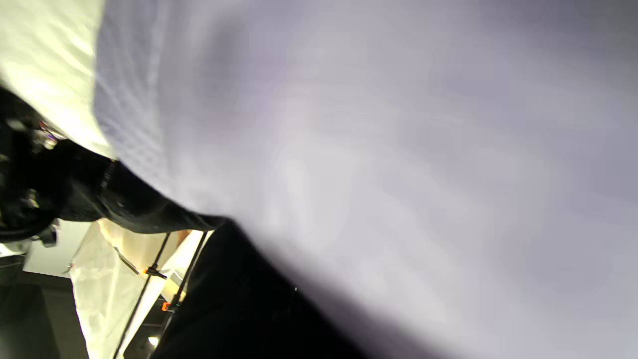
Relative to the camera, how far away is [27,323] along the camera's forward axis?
3.386 meters

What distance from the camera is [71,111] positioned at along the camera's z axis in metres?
0.108

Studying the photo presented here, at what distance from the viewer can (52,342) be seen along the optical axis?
3241 mm

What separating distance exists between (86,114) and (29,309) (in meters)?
5.372

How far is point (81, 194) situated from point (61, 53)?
0.238 ft

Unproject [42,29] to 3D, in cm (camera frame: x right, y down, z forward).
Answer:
(-9.0, -5.4, 8.9)

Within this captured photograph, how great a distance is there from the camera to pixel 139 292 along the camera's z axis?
1295mm

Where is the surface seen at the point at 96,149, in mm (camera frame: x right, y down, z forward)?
(-99, -19, 124)

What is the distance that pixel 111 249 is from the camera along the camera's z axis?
67.06 inches

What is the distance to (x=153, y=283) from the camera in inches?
51.97

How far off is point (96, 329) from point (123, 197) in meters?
1.795

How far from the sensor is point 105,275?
5.224 ft

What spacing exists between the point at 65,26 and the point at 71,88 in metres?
0.022

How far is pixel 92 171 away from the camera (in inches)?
5.24

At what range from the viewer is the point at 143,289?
1.296 m

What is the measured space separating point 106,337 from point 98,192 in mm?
1635

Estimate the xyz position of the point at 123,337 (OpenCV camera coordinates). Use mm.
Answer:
(-864, 668, 1229)
